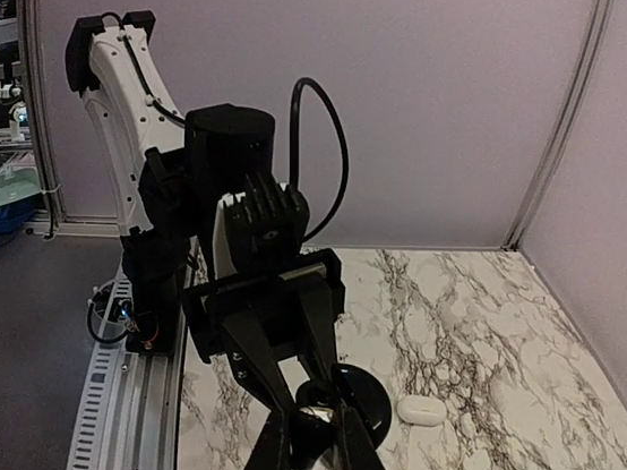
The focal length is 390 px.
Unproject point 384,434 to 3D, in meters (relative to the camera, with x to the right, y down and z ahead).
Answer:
(0.032, 0.089, 0.157)

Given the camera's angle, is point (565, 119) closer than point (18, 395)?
No

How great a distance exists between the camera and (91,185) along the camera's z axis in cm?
64.5

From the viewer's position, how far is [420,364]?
21.18 inches

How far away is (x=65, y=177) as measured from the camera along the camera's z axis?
0.623 m

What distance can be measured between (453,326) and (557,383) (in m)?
0.210

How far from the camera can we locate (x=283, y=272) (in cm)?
23.4

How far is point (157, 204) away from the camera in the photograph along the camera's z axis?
313mm

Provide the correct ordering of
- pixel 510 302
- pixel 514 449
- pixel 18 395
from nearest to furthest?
pixel 18 395 < pixel 514 449 < pixel 510 302

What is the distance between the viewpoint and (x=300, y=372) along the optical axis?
1.640ft

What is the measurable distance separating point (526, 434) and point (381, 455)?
223 millimetres

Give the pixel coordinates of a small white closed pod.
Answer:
[423,411]

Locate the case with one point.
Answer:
(366, 401)

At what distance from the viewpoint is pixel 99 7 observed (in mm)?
471

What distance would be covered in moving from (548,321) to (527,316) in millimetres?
49

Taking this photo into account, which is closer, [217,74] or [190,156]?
[190,156]

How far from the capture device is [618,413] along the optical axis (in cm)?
47.2

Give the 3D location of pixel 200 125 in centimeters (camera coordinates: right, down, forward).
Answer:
(-7.4, -7.2, 24.4)

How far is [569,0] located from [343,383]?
82.7 cm
